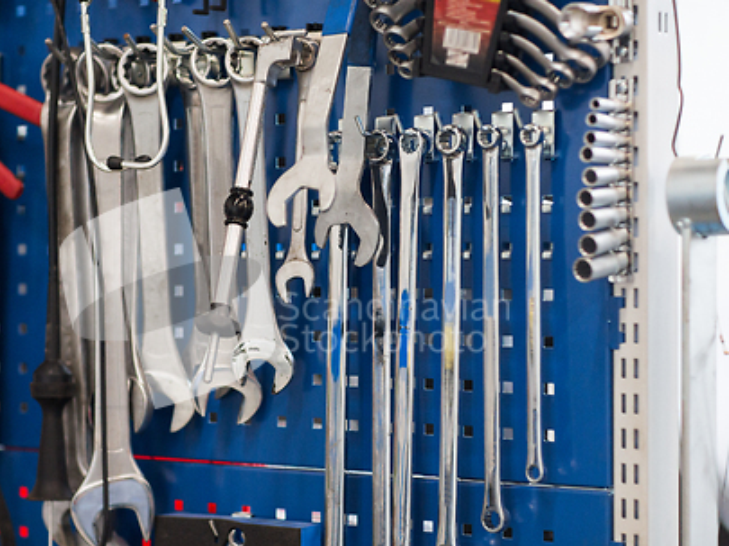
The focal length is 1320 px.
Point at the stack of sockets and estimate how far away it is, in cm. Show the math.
Pixel: (605, 191)
Edges: (600, 278), (611, 100)
Apparent size = sqrt((611 - 600)^2 + (278 - 100)^2) = 178 px
Actual size ≈ 14.9 cm
Depth = focal length * actual size / apparent size = 1320 * 14.9 / 178 = 110.5 cm
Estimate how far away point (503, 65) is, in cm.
115.9
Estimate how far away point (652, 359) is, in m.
1.131
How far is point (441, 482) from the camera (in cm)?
117.2
